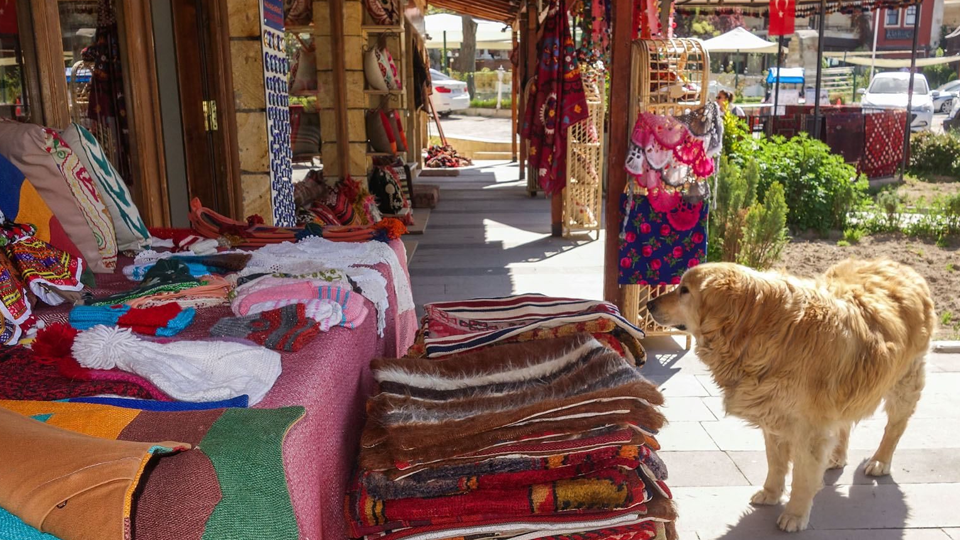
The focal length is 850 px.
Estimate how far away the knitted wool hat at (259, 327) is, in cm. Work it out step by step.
Edge pixels: (213, 336), (309, 317)
Real size ≈ 26.0 cm
Size in the image = sqrt((309 - 213)^2 + (336 - 317)^2) = 98 px
Distance = focal length * real size / size in the image = 850 * 26.0 / 98 = 225.5 cm
